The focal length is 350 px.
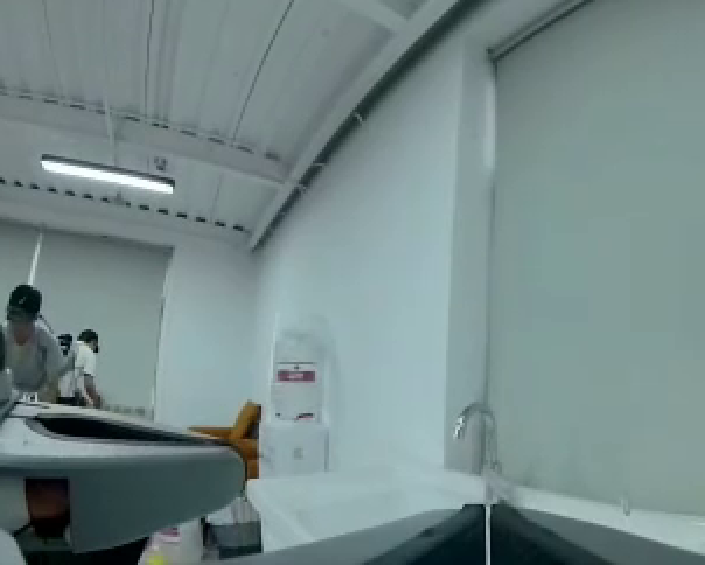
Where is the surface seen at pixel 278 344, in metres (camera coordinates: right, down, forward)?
(-0.407, 0.329, 1.996)

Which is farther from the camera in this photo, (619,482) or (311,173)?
(311,173)

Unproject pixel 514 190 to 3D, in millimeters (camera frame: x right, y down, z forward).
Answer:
(551, -344, 1153)

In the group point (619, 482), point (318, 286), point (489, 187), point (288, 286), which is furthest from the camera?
point (288, 286)

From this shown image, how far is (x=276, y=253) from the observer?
4.031 m

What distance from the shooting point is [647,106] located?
72.8 centimetres

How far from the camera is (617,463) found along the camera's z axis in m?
0.589

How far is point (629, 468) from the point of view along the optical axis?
55.9 centimetres

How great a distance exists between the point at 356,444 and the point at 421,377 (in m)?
0.611

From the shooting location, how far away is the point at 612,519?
1.512 feet

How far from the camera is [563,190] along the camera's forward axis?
3.109ft

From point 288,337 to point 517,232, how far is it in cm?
136.6

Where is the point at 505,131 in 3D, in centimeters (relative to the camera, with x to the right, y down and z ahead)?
(56.7, -62.2, 128.2)

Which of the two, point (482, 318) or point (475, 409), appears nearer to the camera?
point (475, 409)

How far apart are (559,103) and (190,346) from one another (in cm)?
474.1

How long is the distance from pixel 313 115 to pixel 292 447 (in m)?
2.259

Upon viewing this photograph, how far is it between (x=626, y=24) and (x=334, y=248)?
1.844m

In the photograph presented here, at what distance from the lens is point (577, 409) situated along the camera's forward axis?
0.730m

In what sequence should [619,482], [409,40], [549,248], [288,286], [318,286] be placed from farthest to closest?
[288,286] > [318,286] > [409,40] > [549,248] > [619,482]

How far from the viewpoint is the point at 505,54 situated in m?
1.420

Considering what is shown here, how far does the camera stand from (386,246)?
1.596 metres

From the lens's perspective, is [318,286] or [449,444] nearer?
[449,444]

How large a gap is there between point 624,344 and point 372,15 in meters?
1.831
